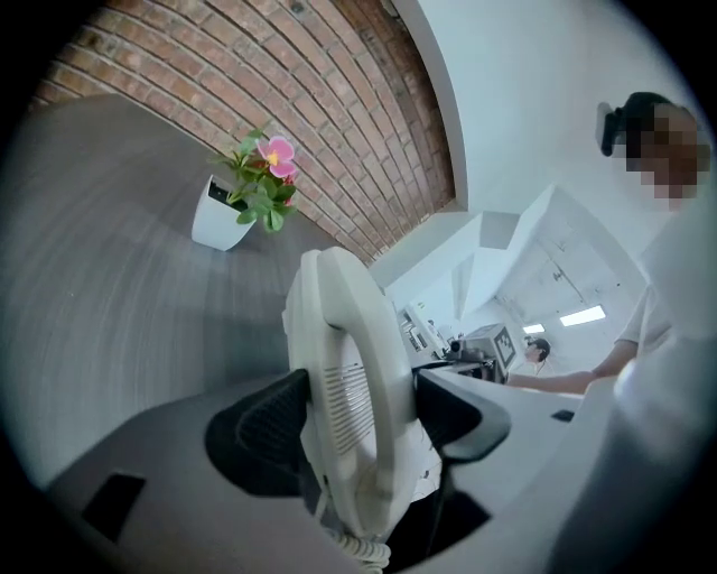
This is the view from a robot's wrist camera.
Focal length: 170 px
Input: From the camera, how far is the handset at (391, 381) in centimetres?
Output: 9.4
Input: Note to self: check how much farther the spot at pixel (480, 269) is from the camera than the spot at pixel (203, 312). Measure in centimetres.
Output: 148.6
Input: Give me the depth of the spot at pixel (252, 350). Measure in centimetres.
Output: 15.6
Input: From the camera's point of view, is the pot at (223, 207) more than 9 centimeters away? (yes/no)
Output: Yes
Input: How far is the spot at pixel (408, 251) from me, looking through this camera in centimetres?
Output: 93.0
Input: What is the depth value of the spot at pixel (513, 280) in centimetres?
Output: 328.0
